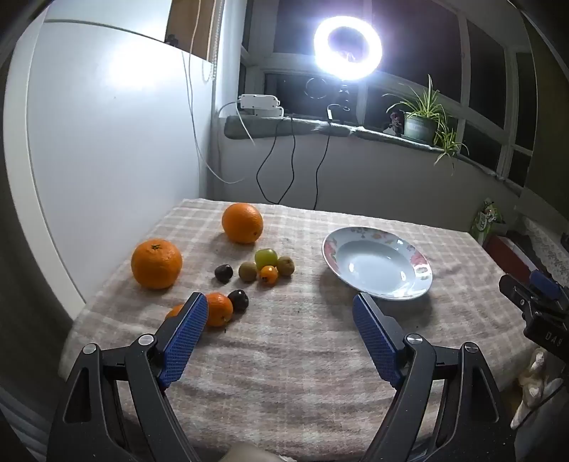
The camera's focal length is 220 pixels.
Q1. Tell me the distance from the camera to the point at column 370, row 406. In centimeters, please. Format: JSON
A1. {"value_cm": 14.3}

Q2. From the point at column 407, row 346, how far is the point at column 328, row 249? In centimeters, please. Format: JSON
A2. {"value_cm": 25.3}

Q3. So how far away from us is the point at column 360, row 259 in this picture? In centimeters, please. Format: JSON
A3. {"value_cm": 33.4}

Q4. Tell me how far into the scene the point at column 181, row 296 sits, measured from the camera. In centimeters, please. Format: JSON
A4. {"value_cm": 25.0}

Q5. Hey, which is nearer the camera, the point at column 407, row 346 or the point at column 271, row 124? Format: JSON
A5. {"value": "point at column 407, row 346"}

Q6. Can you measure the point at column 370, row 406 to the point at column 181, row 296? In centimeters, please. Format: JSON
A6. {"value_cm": 24.7}

